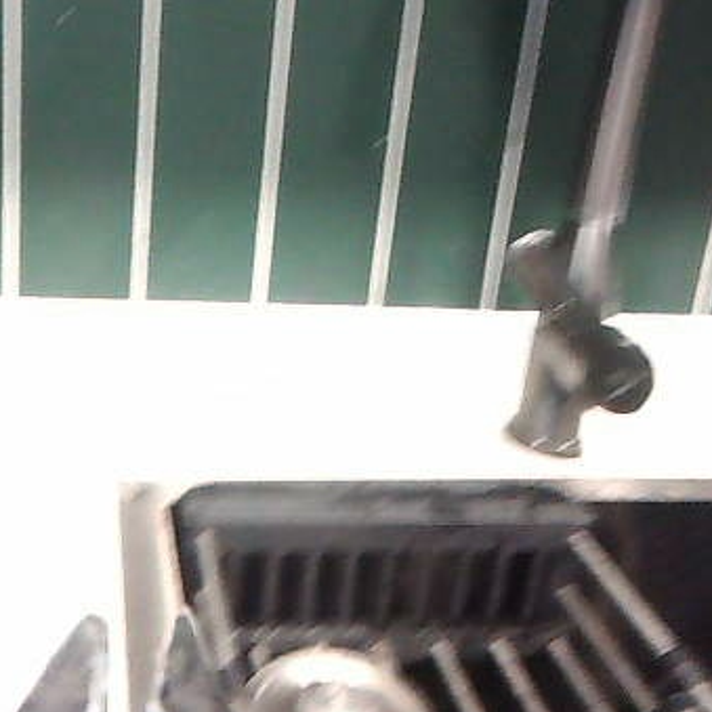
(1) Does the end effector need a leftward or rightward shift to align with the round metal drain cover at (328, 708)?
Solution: right
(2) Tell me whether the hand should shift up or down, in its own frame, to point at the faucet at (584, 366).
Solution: down
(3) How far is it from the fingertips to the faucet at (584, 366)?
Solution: 43.9 cm
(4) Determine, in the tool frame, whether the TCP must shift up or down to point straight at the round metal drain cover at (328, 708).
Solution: down
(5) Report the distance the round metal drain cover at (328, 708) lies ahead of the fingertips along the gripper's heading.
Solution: 21.0 cm
